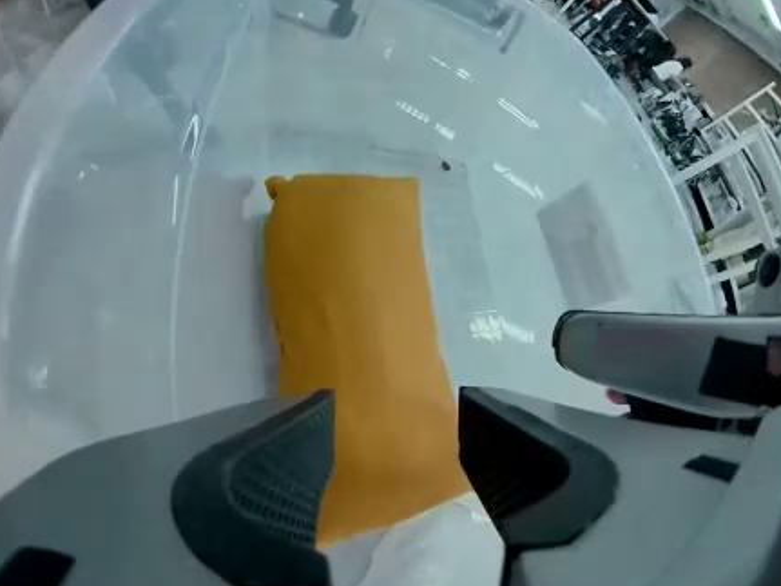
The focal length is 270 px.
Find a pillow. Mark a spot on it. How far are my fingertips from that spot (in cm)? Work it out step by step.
Where the fingertips would meet: pixel (415, 380), depth ≈ 11.0 cm
Pillow: pixel (348, 287), depth ≈ 22.6 cm
Forward = object depth − fingertip depth = 22.6 − 11.0 = 11.6 cm
Right of the fingertips ≈ -4.8 cm
Down from the fingertips ≈ -2.6 cm
Straight-line distance = √(forward² + right² + down²) = √(11.6² + (-4.8)² + (-2.6)²) = 12.8 cm
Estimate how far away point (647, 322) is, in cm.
6.4
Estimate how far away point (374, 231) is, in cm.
25.4
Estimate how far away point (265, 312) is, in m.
0.297
